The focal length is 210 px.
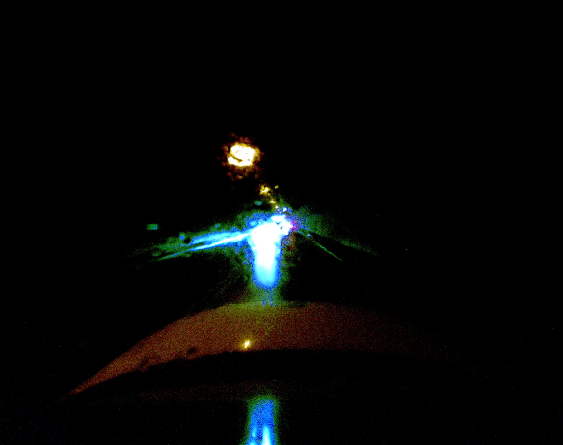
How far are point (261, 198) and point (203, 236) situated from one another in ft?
49.7

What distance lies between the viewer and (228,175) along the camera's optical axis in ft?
49.8

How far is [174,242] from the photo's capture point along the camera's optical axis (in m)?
12.7

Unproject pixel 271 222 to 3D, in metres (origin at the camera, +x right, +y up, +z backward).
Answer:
(-2.20, -0.17, -33.47)

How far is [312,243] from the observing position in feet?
49.8

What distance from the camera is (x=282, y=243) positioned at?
1126 inches

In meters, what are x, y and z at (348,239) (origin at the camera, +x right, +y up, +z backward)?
(3.54, -1.02, -11.83)

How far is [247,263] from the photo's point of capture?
26.3 feet

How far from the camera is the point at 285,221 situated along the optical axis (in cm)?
2873

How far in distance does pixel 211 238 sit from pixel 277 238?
11.5 meters

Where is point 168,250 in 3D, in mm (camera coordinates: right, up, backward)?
(-6345, -1594, -11474)

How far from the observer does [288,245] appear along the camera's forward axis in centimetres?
2865

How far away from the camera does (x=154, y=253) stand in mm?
10376

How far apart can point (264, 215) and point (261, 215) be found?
36.5 inches

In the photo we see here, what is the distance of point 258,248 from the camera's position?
40.4ft
